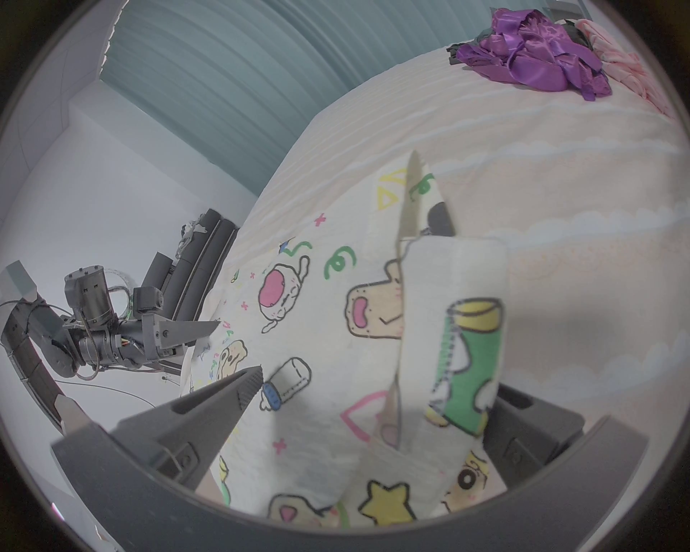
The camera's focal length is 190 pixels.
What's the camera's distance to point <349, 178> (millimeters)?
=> about 214 mm
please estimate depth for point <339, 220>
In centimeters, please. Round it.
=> about 10 cm
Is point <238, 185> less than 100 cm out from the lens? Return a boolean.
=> false
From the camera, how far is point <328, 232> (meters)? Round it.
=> about 0.10 m
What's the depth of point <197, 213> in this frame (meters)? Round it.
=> about 1.60 m
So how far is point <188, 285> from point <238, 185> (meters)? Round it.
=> about 1.20 m
